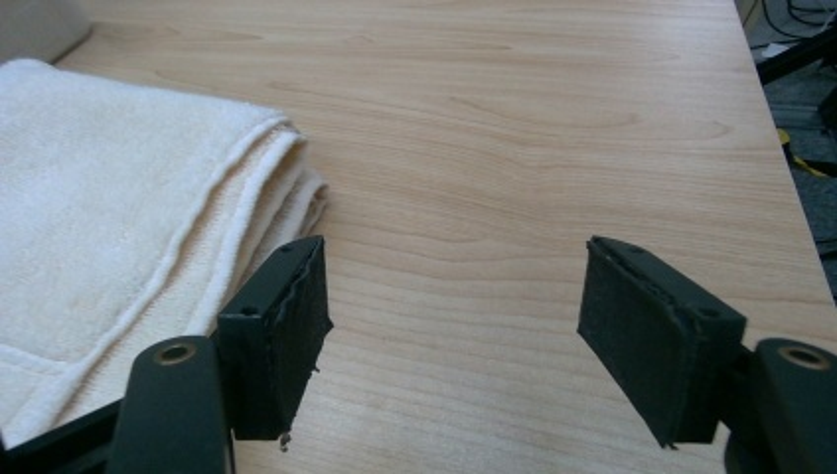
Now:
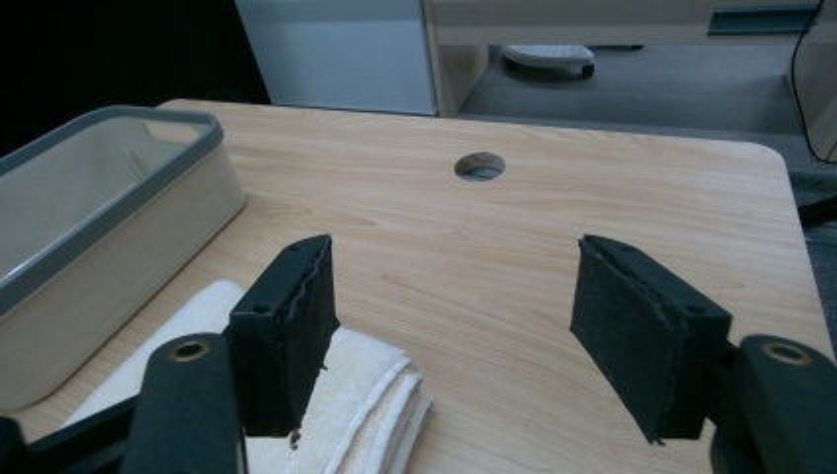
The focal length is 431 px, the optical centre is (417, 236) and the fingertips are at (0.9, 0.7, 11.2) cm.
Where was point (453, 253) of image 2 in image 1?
[355, 56]
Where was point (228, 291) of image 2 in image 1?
[34, 68]
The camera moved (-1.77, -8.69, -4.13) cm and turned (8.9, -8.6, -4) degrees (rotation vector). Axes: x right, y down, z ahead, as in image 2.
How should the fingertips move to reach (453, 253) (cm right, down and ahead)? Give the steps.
Same point in image 1: (355, 56)
Lens distortion: small
Corrected for the turn = (355, 56) rotated by (-8.9, 8.6, 4) degrees = (431, 130)
Disparity in y = 130 - 253 = -123 px
Pixels from centre = 130 - 236 = -106 px
Depth = (focal length × move down - pixels from centre × move ahead) / disparity = (431 × (-8.69) - (-106) × (-4.13)) / (-123) = (-3745.39 - 437.78) / (-123) = -4183.17 / (-123) = 34.0 cm
Right of the camera = (x - centre x) × depth / focal length = (453 - 417) × 34.0 / 431 = 2.8 cm
Down from the camera = (y - centre y) × depth / focal length = (253 - 236) × 34.0 / 431 = 1.3 cm
Offset = (right, down, depth) - fingertips = (2.8, 1.3, 34.0) - (0.9, 0.7, 11.2) = (1.9, 0.6, 22.8) cm
Would the fingertips close on that exact spot? no
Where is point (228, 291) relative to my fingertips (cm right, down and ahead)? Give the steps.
Same point in image 1: (34, 68)
Lens distortion: small
Corrected for the turn = (34, 68) rotated by (-8.9, 8.6, 4) degrees = (159, 134)
Disparity in y = 134 - 291 = -157 px
Pixels from centre = 134 - 236 = -102 px
Depth = (focal length × move down - pixels from centre × move ahead) / disparity = (431 × (-8.69) - (-102) × (-4.13)) / (-157) = (-3745.39 - 421.26) / (-157) = -4166.65 / (-157) = 26.5 cm
Right of the camera = (x - centre x) × depth / focal length = (228 - 417) × 26.5 / 431 = -11.6 cm
Down from the camera = (y - centre y) × depth / focal length = (291 - 236) × 26.5 / 431 = 3.4 cm
Offset = (right, down, depth) - fingertips = (-11.6, 3.4, 26.5) - (0.9, 0.7, 11.2) = (-12.5, 2.7, 15.3) cm
Would the fingertips close on that exact spot? no
